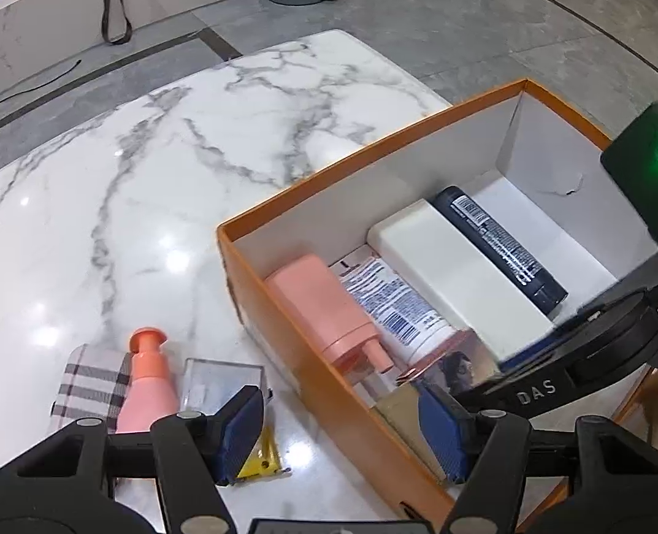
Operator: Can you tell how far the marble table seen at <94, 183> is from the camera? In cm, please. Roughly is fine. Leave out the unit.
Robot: 41
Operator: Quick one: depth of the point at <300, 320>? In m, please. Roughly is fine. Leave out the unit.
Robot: 0.27
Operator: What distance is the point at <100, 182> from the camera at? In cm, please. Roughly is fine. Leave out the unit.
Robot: 41
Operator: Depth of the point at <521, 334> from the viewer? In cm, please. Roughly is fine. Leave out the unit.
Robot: 30
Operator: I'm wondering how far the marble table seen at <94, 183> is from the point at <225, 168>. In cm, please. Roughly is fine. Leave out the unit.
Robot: 14
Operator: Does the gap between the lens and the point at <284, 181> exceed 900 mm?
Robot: No.
